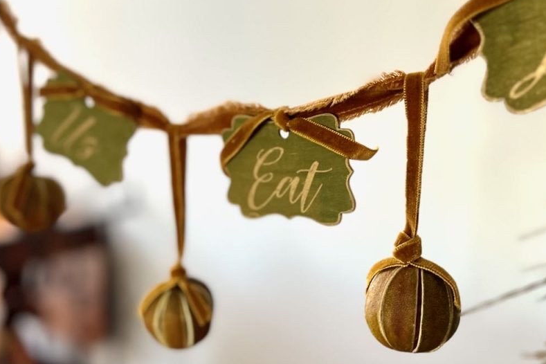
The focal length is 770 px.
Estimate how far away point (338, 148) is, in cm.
43.0
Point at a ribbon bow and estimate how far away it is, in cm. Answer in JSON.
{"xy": [297, 129], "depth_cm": 44.4}
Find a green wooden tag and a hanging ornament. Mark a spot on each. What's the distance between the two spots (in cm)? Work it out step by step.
Green wooden tag: at (290, 175), depth ~ 45.3 cm
Hanging ornament: at (406, 274), depth ~ 39.9 cm
Offset in the image plane ~ 7.9 cm
Depth offset = 45.3 - 39.9 = 5.4 cm
Total distance = sqrt(offset in the image plane**2 + depth offset**2) = sqrt(7.9**2 + 5.4**2) = 9.6 cm
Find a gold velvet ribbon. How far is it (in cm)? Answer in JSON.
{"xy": [413, 188], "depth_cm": 40.7}
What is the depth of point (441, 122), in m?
0.651
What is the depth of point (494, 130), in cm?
63.1
